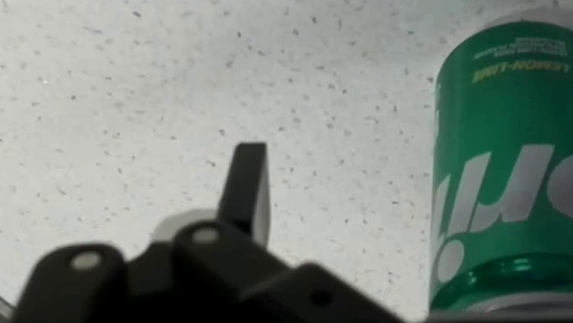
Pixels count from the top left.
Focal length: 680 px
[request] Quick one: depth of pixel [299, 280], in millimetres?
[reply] Around 98 millimetres.
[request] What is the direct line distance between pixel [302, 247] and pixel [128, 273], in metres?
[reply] About 0.189 metres.
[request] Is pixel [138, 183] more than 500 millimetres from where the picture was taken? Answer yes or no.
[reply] no
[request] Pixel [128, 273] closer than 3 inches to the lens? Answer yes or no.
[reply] no
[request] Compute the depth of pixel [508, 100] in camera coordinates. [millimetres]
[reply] 181 millimetres from the camera.
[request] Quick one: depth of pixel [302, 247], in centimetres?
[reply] It's about 30.2 centimetres away.
